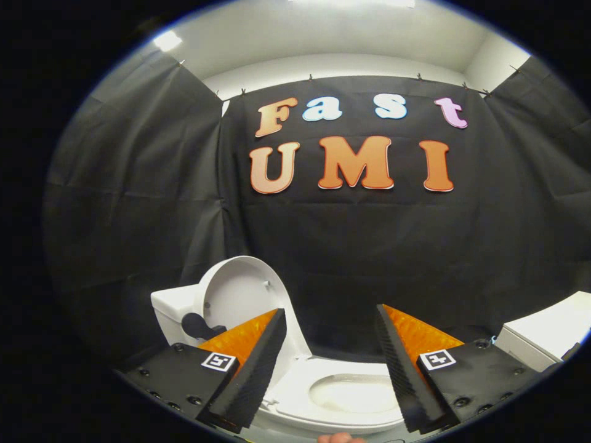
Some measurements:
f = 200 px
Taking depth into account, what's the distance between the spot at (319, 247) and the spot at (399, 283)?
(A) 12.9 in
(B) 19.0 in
B
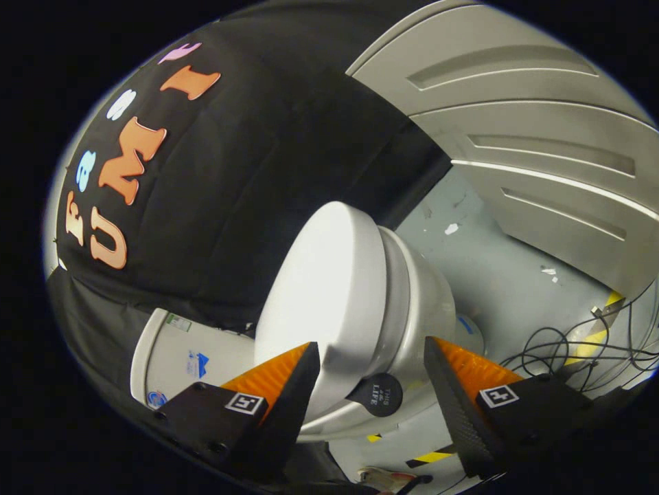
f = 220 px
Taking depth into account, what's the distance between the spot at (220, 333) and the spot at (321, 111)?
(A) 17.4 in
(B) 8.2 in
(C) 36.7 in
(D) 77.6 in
C
